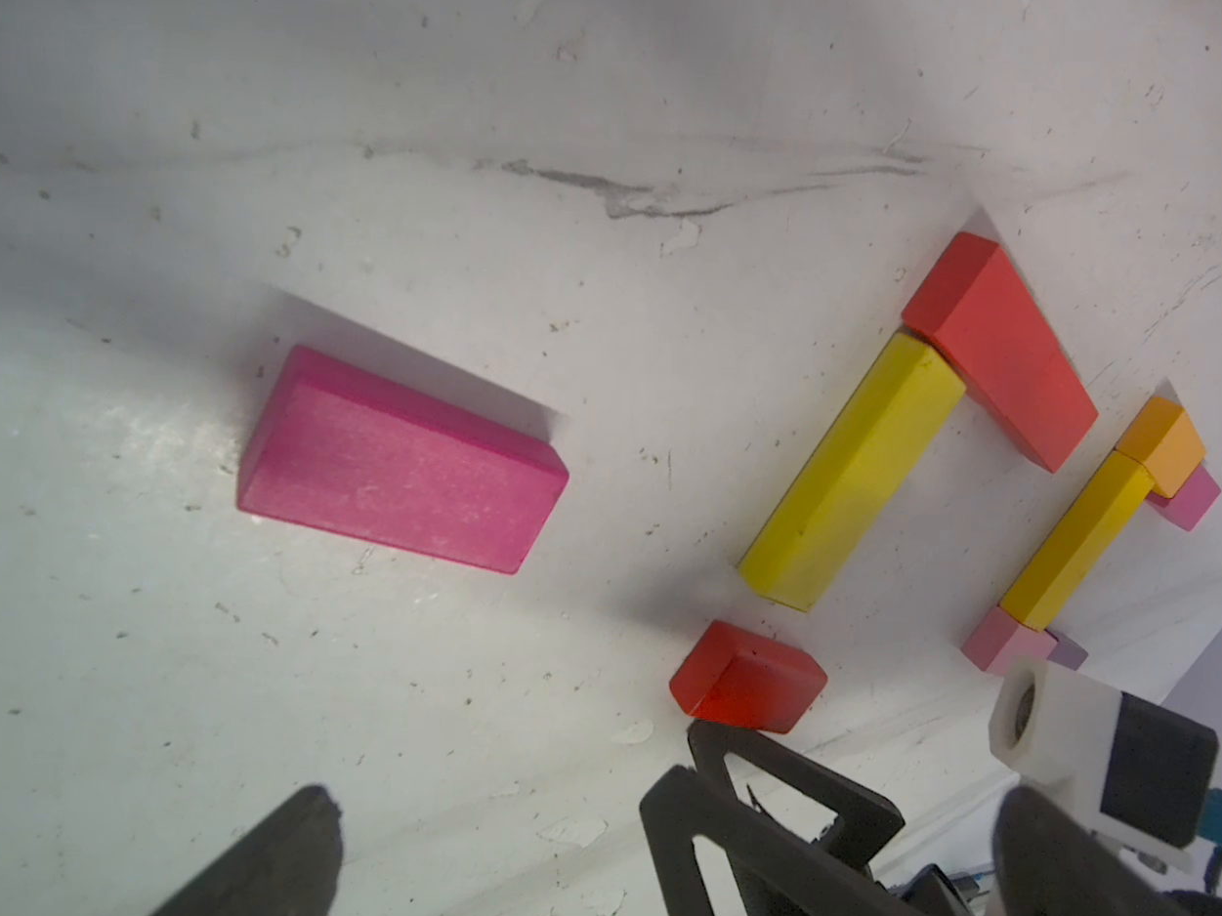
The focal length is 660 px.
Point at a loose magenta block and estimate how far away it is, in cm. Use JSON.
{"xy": [400, 462], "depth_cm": 13.2}
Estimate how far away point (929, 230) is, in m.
0.19
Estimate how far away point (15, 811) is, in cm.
14.2
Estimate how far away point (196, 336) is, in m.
0.12
